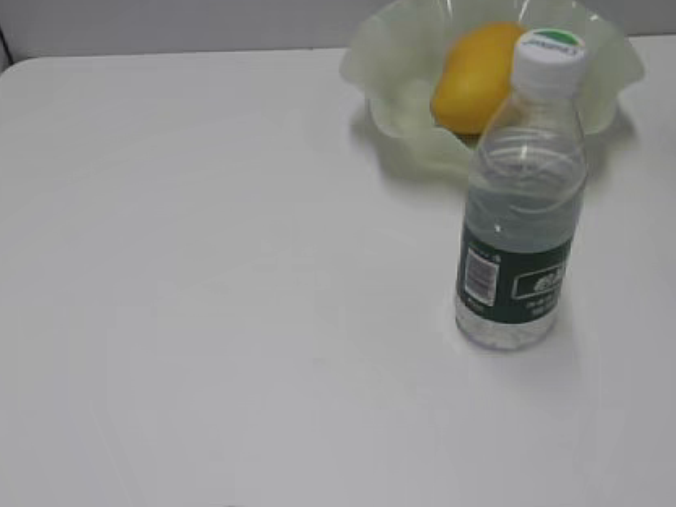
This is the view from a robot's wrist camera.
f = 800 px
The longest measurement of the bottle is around 171mm.
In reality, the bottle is 54mm wide.
